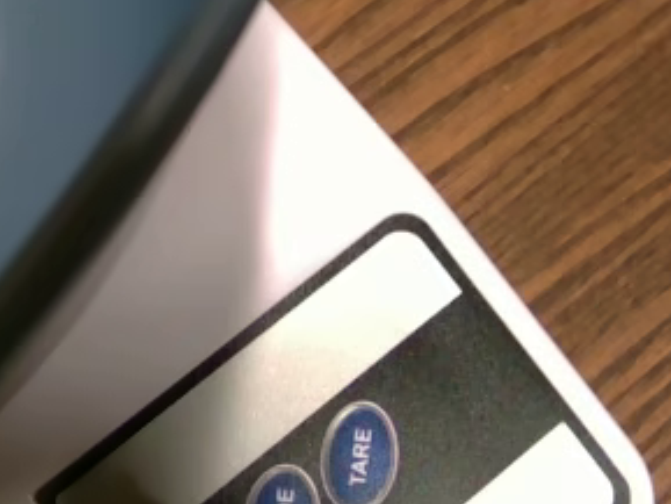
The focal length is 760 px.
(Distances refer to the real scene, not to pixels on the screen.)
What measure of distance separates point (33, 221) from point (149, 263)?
1.7 cm

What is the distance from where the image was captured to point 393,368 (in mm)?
111

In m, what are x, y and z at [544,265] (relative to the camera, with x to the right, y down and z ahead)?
(0.036, 0.003, 0.141)

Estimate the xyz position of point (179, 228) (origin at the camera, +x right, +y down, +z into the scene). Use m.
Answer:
(-0.023, -0.003, 0.108)

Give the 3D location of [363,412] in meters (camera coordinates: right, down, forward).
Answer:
(0.004, 0.023, 0.109)

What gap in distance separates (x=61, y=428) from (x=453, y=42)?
10.0 centimetres

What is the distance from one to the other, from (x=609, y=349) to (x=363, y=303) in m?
0.051

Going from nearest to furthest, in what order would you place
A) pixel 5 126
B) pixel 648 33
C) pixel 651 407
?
pixel 5 126, pixel 651 407, pixel 648 33

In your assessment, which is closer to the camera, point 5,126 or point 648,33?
point 5,126

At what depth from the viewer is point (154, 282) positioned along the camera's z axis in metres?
0.105

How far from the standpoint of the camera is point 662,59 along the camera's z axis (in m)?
0.156

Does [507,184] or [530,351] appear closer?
[530,351]

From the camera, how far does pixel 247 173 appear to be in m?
0.112

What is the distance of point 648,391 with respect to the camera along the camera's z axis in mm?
138

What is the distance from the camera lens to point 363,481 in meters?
0.107

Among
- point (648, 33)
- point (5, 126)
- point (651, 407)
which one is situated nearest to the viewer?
point (5, 126)

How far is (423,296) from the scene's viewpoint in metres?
0.114

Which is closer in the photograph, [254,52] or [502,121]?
[254,52]

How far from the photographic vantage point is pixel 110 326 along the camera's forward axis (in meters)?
0.103

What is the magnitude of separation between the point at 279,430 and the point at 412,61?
0.251 ft

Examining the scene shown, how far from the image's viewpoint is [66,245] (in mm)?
100

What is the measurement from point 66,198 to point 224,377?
3.3cm

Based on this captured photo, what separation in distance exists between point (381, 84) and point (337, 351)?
0.189 ft
